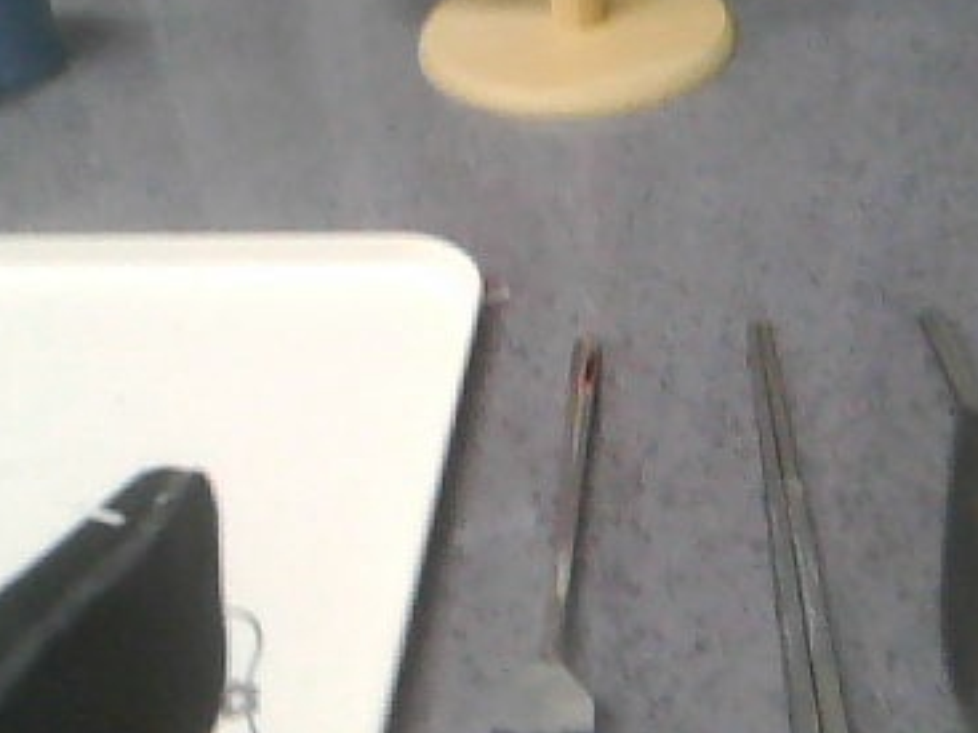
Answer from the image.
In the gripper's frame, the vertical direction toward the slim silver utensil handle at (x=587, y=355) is down.
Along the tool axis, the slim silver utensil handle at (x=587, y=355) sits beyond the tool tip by 28 cm.
